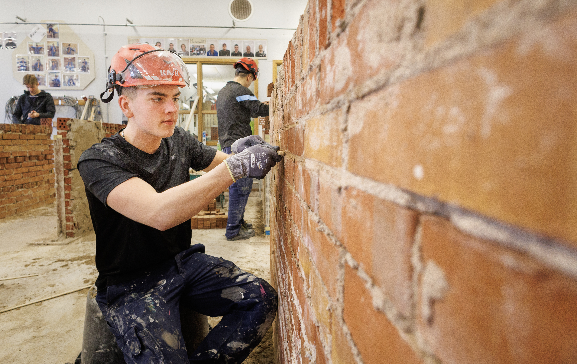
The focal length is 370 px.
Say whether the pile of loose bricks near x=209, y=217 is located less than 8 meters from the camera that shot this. yep
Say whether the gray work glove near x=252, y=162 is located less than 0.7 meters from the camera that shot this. nope
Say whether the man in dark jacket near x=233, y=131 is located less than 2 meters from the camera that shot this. nope
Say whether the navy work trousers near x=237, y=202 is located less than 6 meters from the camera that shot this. yep
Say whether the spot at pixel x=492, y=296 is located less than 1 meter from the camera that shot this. yep
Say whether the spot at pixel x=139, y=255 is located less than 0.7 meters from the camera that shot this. nope
